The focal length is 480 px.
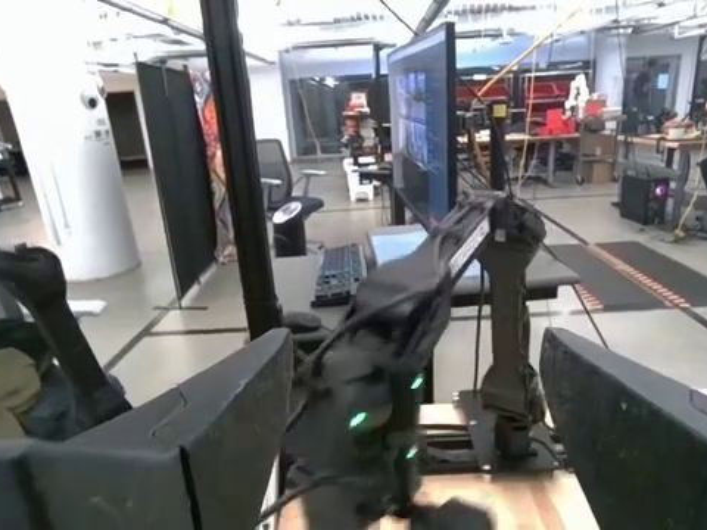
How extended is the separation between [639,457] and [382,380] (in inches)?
12.27

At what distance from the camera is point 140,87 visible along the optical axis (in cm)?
328.1

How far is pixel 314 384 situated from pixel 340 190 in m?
4.697

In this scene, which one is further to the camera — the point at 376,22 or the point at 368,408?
the point at 376,22

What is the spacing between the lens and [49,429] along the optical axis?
1.368m

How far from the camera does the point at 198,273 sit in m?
3.944

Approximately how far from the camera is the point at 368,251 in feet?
4.889

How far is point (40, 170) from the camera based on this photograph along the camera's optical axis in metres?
3.722

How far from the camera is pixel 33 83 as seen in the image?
351.2 centimetres

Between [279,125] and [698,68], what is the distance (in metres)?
4.337

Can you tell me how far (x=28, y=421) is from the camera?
4.572 feet

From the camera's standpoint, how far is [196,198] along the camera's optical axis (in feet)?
13.355

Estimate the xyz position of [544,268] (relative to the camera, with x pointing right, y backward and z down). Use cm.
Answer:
(49.2, -121.3, 1.0)

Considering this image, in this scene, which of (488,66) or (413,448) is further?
(488,66)

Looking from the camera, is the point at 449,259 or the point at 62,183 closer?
the point at 449,259

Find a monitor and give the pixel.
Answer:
(421,125)

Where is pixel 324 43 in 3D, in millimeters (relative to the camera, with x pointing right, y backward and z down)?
(-289, -4911, -2262)

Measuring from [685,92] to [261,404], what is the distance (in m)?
6.173
